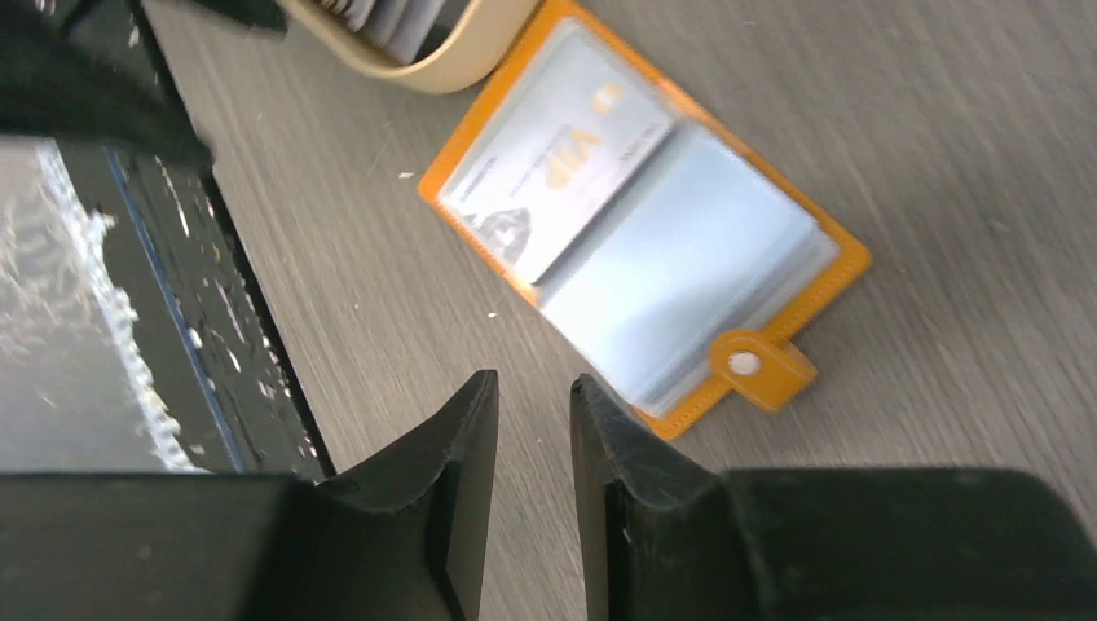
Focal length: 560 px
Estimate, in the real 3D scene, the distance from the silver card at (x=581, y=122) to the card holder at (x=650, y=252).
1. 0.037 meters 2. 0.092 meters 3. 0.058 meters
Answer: 3
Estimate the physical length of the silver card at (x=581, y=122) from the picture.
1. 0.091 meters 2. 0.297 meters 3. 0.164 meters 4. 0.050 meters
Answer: 1
